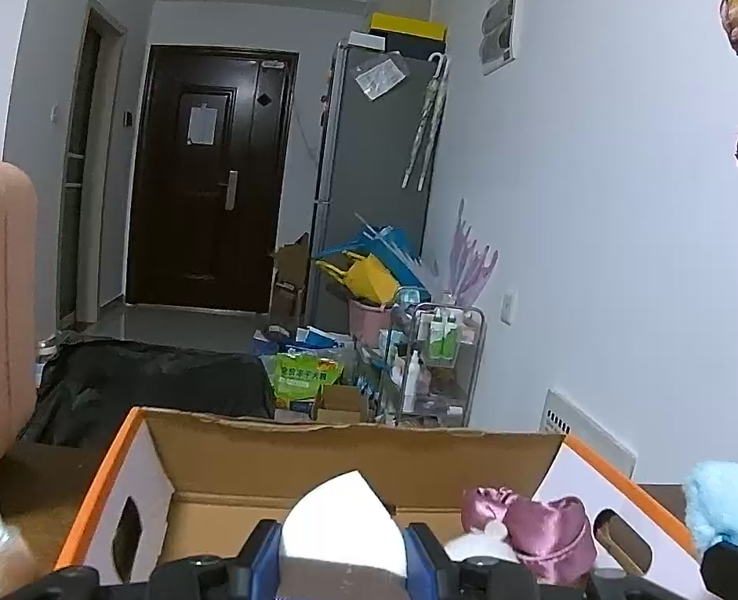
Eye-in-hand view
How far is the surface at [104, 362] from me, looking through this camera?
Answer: Approx. 112 cm.
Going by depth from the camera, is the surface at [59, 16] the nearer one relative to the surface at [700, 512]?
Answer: No.
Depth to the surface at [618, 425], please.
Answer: Approx. 113 cm.
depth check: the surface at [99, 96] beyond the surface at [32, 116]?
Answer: Yes.
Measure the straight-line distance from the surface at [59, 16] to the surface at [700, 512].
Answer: Approx. 321 cm.
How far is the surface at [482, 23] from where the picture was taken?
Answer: Approx. 232 cm.
